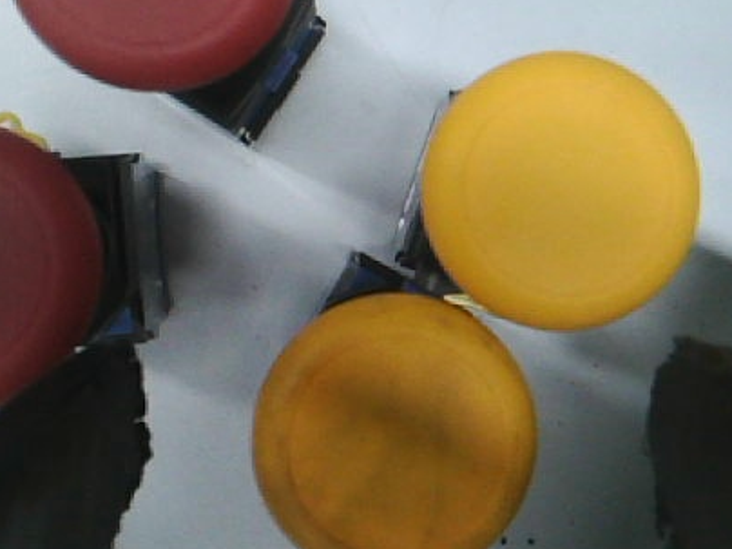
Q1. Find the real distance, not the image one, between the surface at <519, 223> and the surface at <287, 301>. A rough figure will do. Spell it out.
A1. Eight centimetres.

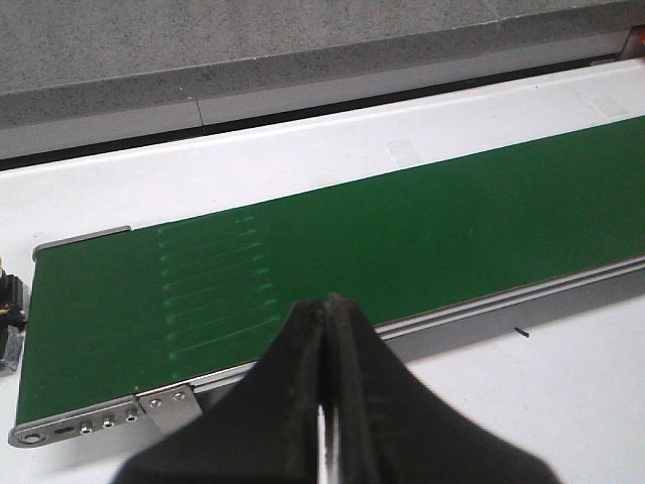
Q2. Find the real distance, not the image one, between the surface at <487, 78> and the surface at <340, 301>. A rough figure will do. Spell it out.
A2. Sixty-three centimetres.

